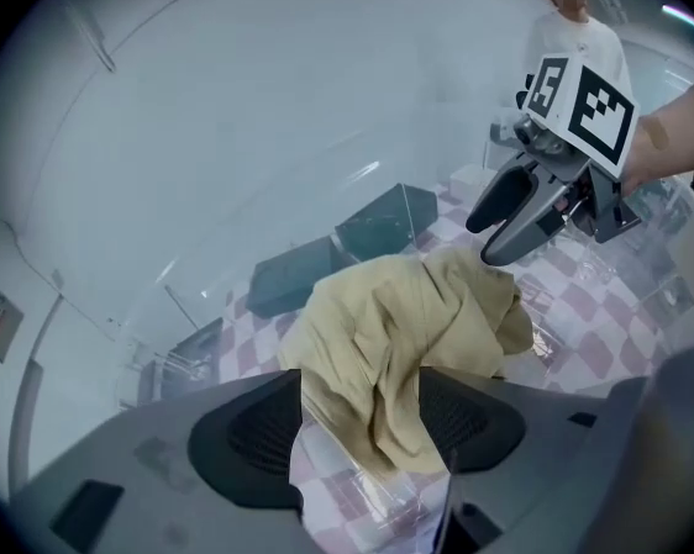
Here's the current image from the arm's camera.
Query: Can you tell how far the point at (x=252, y=307) is from the camera?
Result: 0.425 m or so.
Query: Tell me the distance from the camera to the point at (x=389, y=316).
Result: It's roughly 0.177 m from the lens.
Query: Which is closer to the camera if you compare the point at (x=256, y=121) and the point at (x=448, y=306)?
Result: The point at (x=448, y=306) is nearer the lens.
